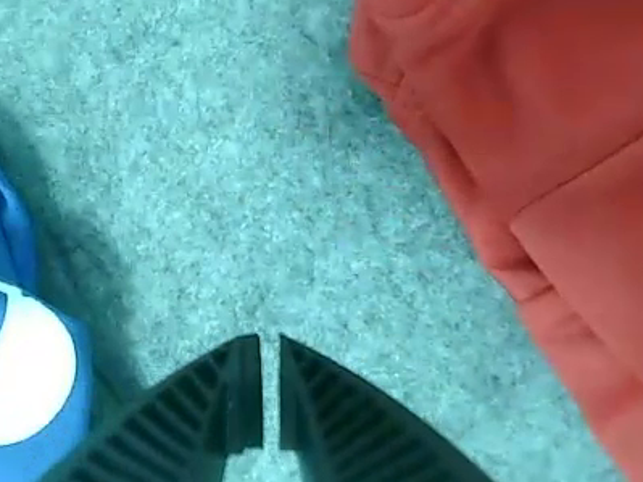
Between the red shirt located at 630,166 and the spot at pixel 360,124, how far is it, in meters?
0.066 meters

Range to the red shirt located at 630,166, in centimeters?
16.6 centimeters

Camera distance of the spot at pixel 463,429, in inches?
7.6 inches

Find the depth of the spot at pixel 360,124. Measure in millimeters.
190 millimeters

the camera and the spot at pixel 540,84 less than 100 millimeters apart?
no

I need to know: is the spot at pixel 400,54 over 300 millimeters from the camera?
no

